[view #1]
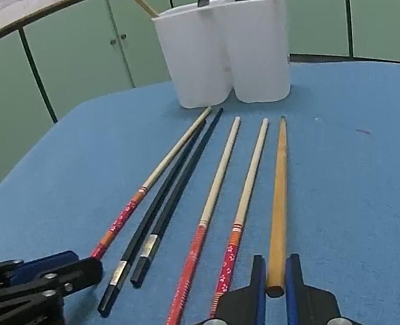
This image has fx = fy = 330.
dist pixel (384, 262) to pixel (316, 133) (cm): 15.7
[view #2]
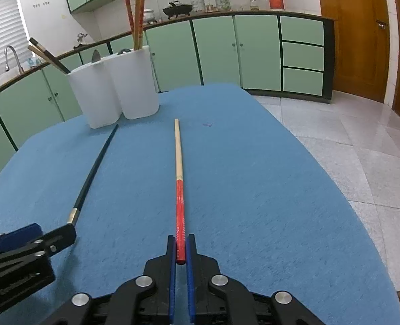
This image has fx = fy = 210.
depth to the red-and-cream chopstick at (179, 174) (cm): 19.4
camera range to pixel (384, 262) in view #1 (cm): 15.7
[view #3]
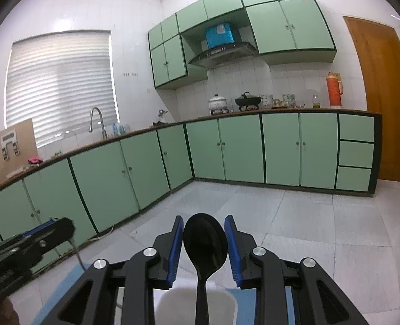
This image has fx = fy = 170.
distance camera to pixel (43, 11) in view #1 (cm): 130.0
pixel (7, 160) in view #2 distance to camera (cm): 97.5
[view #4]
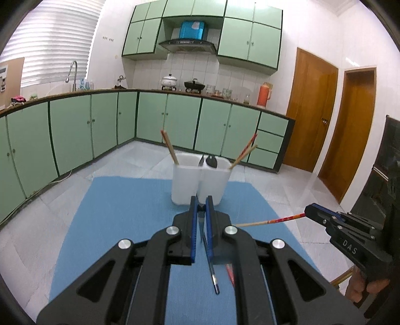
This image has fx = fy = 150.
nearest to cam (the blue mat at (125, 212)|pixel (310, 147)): blue mat at (125, 212)
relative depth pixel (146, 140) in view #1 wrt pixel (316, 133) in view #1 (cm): 8.2
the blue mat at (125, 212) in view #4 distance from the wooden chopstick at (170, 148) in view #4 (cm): 20.2
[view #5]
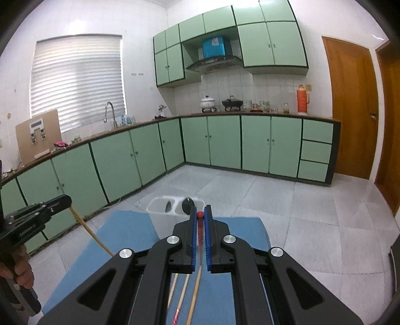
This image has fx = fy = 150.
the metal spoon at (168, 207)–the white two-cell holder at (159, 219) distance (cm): 4.5
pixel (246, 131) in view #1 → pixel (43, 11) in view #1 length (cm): 145.1
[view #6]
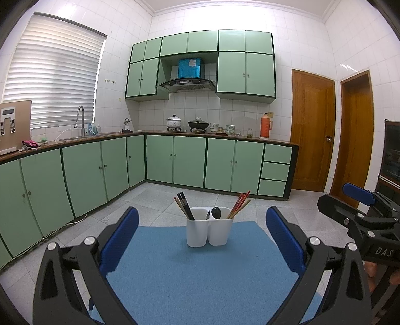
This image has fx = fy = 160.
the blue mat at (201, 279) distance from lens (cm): 34.7
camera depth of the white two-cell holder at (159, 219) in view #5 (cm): 37.9
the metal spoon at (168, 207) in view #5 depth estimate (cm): 37.4
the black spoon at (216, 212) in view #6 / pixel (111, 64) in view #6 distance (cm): 257.6
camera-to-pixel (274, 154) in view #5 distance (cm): 164.0
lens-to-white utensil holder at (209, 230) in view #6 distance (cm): 47.4
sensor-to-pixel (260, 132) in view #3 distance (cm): 152.2
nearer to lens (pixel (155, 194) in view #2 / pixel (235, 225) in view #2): pixel (235, 225) in view #2
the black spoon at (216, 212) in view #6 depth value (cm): 50.9
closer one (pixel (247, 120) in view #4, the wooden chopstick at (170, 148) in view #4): wooden chopstick at (170, 148) in view #4
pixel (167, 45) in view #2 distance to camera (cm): 170.0
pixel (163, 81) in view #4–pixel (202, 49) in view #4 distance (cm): 76.4
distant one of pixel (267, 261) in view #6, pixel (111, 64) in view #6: pixel (111, 64) in view #6
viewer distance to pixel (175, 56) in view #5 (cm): 190.4
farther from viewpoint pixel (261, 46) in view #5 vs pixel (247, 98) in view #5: pixel (247, 98) in view #5
